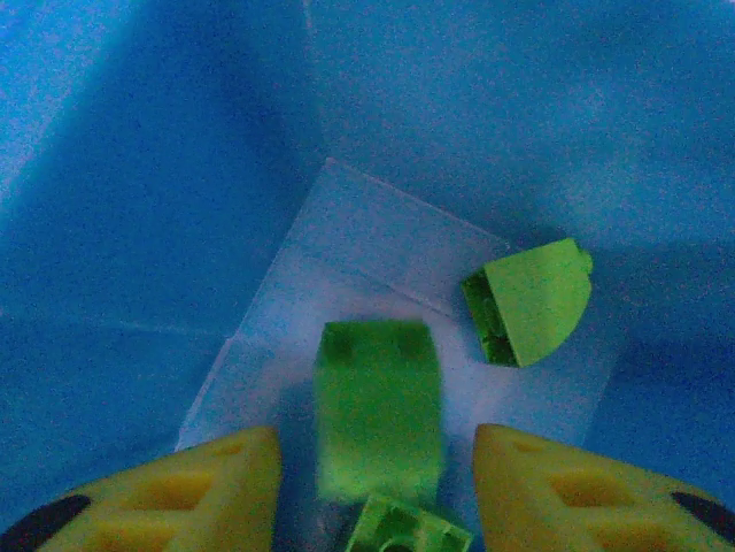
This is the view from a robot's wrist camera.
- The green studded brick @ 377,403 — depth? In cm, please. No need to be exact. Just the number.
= 10
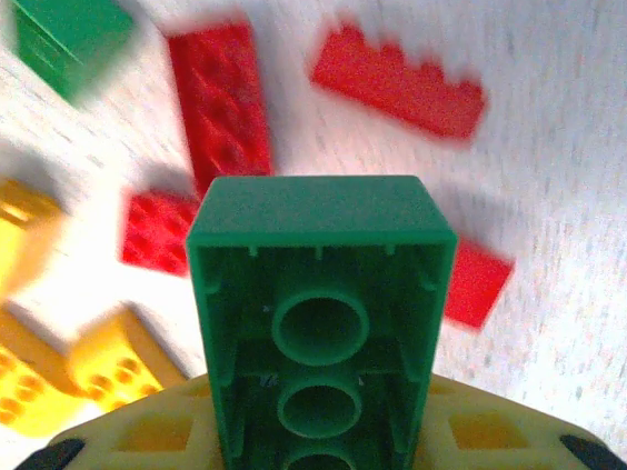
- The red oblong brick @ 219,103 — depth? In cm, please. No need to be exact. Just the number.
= 16
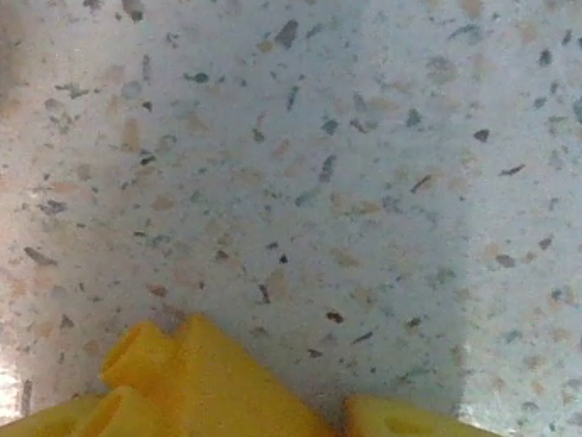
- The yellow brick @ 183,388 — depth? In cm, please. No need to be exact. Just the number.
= 7
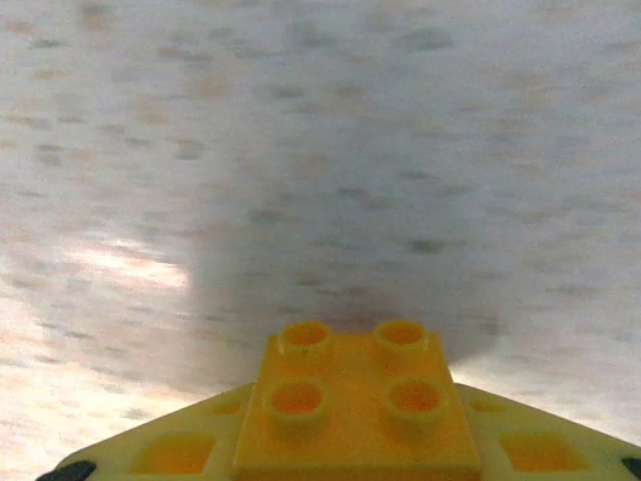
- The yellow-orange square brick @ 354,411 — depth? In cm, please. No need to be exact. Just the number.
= 7
